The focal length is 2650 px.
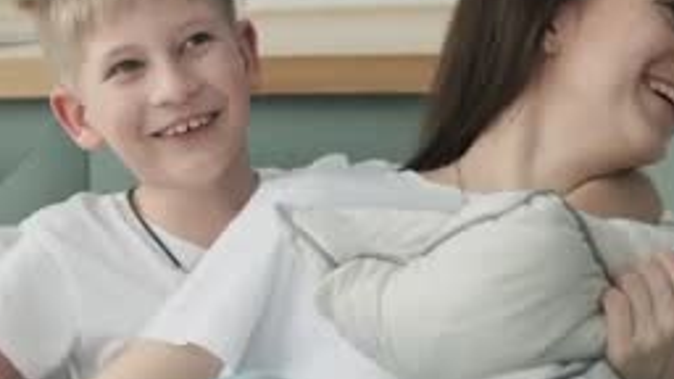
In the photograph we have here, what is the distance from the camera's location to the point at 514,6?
2251 mm

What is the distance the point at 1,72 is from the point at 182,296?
101 cm

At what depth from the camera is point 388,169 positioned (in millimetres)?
2404

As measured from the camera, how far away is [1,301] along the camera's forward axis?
2376 millimetres

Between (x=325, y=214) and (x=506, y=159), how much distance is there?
229mm

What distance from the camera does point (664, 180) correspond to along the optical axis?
3993mm

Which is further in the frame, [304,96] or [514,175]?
[304,96]

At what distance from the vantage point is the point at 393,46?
319 cm

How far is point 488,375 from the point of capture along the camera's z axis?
194 centimetres

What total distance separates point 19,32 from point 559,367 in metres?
1.77

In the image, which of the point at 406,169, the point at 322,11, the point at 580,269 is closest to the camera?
the point at 580,269

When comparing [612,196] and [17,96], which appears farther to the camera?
[17,96]

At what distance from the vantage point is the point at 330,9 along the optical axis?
4123 mm

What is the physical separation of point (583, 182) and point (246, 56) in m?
0.36

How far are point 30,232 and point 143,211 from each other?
0.11 meters

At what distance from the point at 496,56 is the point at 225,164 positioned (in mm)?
258

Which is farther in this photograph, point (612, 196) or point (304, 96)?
point (304, 96)

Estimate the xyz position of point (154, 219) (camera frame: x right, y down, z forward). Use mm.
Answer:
(-167, 28, 2417)

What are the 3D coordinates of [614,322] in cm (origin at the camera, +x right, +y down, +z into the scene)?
(20, 10, 194)

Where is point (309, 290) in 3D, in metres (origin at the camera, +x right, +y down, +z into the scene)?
(-0.02, 0.08, 2.19)

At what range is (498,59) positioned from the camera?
7.43ft

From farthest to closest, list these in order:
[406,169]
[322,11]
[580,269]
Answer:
1. [322,11]
2. [406,169]
3. [580,269]

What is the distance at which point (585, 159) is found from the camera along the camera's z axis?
7.16 feet
